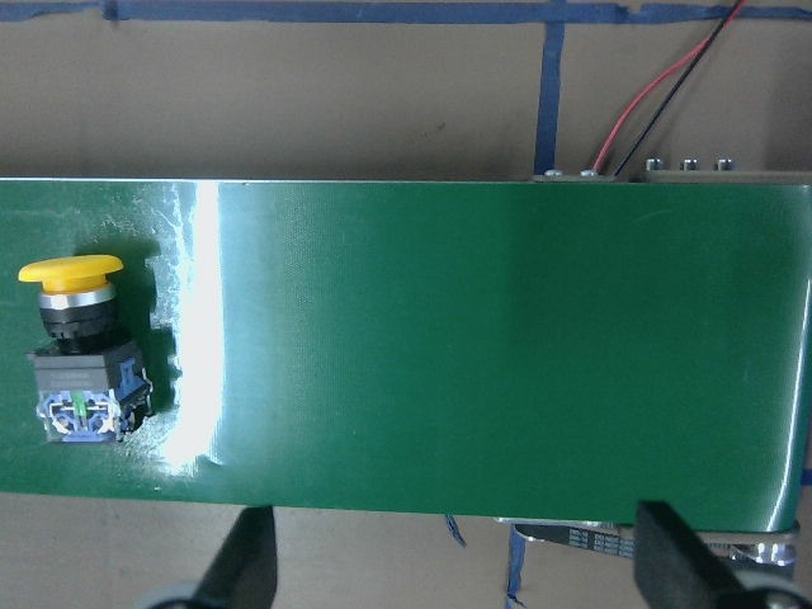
Hey, is the yellow-capped button at <78, 273> within 100 mm of your fingertips right now? Answer: Nope.
